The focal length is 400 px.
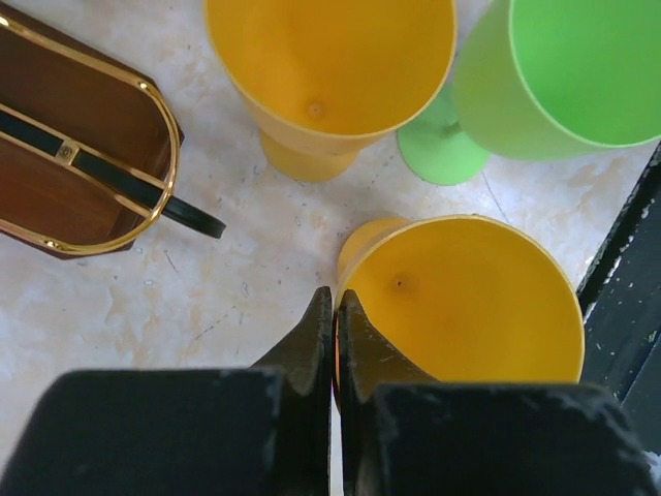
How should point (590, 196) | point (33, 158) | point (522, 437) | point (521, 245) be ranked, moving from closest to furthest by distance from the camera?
point (522, 437) → point (521, 245) → point (33, 158) → point (590, 196)

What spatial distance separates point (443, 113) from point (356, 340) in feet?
0.813

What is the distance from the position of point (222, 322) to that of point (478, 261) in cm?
20.6

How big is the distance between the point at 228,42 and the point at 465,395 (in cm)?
15.1

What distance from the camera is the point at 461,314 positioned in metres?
0.167

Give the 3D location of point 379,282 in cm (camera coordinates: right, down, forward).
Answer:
(1.9, 1.5, 18.0)

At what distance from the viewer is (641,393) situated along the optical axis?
1.067ft

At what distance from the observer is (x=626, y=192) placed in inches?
12.63

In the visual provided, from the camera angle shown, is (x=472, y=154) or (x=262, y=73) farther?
(x=472, y=154)

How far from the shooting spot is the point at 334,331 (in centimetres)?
10.8

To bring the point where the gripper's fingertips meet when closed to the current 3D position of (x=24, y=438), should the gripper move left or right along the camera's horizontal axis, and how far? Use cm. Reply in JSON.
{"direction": "left", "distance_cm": 2.6}

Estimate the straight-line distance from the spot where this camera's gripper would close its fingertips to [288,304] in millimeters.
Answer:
156

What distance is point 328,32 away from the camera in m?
0.193

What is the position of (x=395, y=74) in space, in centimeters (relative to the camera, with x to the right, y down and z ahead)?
(2.6, -7.5, 17.4)

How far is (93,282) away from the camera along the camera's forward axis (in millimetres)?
284

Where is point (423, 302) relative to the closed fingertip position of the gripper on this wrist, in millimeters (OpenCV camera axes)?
(38, 5, 31)

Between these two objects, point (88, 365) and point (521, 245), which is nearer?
point (521, 245)

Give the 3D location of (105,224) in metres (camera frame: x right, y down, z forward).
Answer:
(-0.153, -0.016, 0.267)

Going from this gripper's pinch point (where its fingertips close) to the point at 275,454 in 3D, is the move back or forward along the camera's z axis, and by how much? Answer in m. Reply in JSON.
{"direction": "back", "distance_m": 0.113}

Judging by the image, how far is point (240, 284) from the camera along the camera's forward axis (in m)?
0.295

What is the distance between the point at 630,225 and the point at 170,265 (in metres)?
0.360

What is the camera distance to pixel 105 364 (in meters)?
0.288

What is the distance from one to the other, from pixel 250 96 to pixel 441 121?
0.204 meters

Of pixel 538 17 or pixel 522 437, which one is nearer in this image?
pixel 522 437

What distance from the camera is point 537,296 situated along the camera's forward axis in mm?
136

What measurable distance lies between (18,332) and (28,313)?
0.015 meters

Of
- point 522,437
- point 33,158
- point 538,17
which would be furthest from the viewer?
point 33,158
